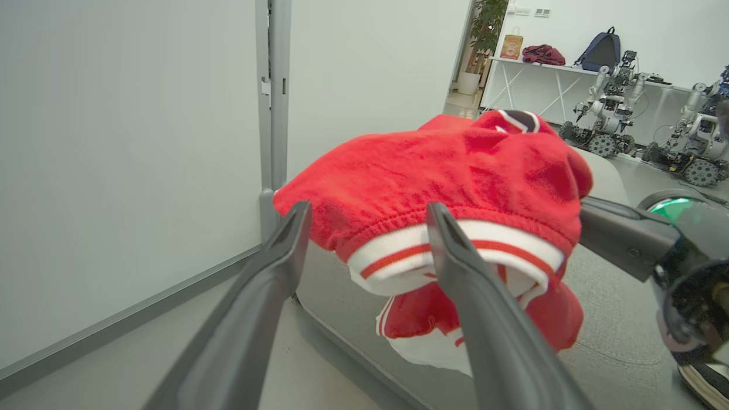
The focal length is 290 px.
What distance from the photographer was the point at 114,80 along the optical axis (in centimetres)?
39.7

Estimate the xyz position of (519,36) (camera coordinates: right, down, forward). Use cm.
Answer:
(188.1, -204.5, 335.3)

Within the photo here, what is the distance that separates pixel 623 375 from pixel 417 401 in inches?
10.70

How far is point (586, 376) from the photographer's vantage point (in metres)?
0.305

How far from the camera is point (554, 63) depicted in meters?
3.214

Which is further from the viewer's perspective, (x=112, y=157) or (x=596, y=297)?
(x=112, y=157)

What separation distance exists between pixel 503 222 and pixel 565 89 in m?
4.190

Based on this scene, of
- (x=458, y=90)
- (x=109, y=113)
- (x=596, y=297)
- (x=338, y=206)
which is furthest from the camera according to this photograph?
(x=458, y=90)

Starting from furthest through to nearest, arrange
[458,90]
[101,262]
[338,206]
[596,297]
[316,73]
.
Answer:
[458,90], [316,73], [101,262], [596,297], [338,206]

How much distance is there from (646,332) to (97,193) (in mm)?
776

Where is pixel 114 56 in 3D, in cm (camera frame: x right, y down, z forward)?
(-36.2, -21.5, 38.4)

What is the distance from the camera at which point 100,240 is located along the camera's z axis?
46.2 cm

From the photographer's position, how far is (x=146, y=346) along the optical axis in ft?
1.829

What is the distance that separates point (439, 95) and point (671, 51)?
3165 millimetres

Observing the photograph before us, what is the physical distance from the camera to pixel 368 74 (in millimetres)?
858

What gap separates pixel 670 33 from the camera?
258.4 cm

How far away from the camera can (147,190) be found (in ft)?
1.620

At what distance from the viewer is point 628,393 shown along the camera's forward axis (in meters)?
0.293

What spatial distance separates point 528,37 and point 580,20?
0.527 meters

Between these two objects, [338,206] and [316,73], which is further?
[316,73]

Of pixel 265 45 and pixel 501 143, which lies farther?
pixel 265 45

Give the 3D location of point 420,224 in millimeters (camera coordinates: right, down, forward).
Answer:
(23, 8, 117)

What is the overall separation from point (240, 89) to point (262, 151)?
14.9cm
